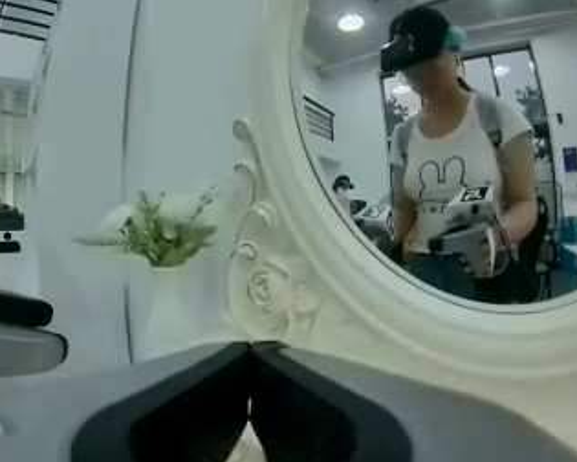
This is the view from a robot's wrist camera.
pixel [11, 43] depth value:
61.8 inches.
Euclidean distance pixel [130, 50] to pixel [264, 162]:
30.4 inches.
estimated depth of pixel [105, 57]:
24.9 inches.
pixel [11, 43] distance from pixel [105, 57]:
107.5 inches.
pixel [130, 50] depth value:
27.3 inches.
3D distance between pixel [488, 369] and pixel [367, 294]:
5.1 inches.
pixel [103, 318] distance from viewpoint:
27.2 inches.
